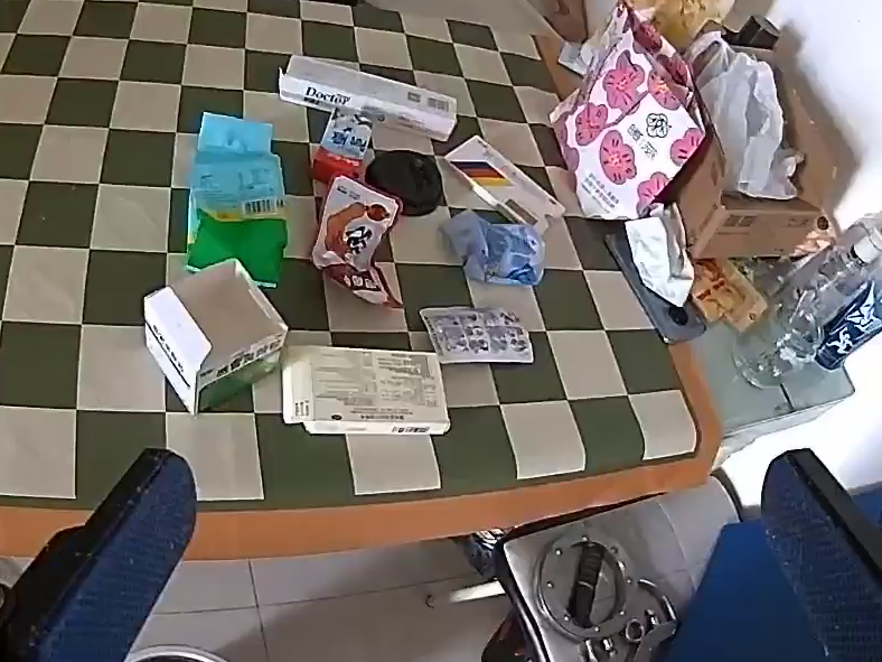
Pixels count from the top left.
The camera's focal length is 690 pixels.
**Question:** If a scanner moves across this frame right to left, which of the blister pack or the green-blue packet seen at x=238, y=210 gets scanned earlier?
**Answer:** the blister pack

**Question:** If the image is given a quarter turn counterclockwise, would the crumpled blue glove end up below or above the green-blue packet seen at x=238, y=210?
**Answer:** above

